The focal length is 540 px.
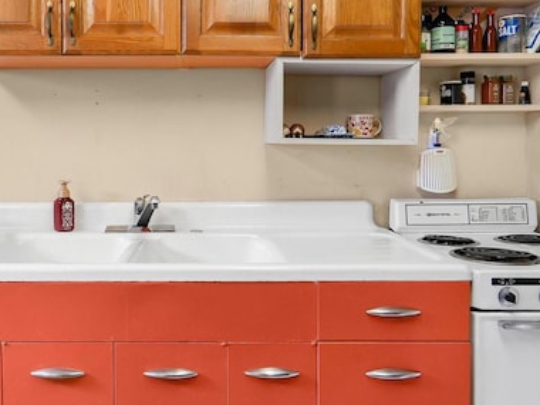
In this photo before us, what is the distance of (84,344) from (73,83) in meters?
1.14

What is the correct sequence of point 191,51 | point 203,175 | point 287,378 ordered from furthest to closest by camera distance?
point 203,175, point 191,51, point 287,378

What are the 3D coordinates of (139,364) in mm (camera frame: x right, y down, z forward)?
(-366, 454, 1496)

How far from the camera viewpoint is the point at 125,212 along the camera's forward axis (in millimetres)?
2150

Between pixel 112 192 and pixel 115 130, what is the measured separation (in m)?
0.26

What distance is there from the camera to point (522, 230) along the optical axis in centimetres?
221

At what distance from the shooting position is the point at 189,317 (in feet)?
4.94

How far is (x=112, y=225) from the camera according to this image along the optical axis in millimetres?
2136

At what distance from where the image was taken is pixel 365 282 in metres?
1.55

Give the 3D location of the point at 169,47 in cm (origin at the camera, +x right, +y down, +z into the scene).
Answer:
(-35, -54, 183)

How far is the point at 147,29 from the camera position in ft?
5.95

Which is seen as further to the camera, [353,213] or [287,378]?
[353,213]

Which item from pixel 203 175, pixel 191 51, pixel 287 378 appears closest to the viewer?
pixel 287 378

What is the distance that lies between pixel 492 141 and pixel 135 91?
4.93 feet

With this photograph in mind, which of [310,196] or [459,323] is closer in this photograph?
[459,323]

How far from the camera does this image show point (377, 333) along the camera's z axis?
1556 millimetres

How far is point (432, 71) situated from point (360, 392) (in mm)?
1366

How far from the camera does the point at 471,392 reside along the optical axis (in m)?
1.57

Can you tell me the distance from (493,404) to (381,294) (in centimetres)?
42

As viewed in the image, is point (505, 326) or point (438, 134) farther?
point (438, 134)

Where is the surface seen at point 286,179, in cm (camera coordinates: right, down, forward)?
(7, -10, 226)

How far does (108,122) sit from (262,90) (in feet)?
2.12

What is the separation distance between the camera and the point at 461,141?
2.32 meters
